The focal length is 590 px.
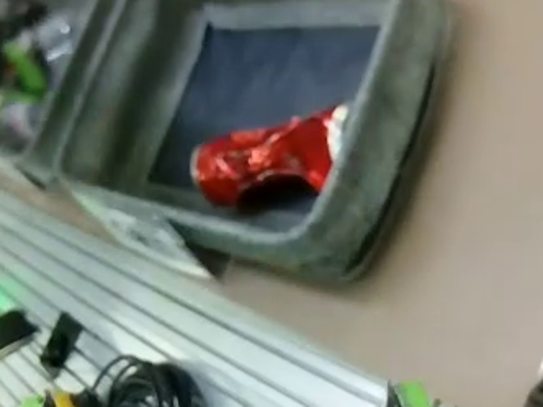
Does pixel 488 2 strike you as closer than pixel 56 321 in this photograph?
Yes

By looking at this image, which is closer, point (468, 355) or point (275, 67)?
point (468, 355)

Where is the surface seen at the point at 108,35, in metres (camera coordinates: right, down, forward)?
(-0.146, -0.156, 0.516)

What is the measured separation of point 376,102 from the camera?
0.34 meters

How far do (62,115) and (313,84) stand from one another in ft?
0.80

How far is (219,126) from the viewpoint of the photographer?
503 millimetres

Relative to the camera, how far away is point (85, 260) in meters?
0.79

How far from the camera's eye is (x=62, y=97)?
0.53 meters

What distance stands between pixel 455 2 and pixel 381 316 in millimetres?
235

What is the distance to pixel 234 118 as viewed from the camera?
0.50 metres

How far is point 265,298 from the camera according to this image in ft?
1.38

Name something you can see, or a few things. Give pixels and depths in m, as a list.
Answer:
- basket [421,26]: 0.370 m
- red can [270,157]: 0.400 m

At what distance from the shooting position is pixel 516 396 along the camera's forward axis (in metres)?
0.30

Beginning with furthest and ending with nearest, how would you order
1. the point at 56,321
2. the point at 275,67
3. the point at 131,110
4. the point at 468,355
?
the point at 56,321, the point at 131,110, the point at 275,67, the point at 468,355

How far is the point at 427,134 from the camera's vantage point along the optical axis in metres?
0.39

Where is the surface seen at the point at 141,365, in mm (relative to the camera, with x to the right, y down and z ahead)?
(-139, 176, 617)

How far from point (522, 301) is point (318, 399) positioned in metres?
0.26

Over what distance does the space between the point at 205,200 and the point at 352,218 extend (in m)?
0.17
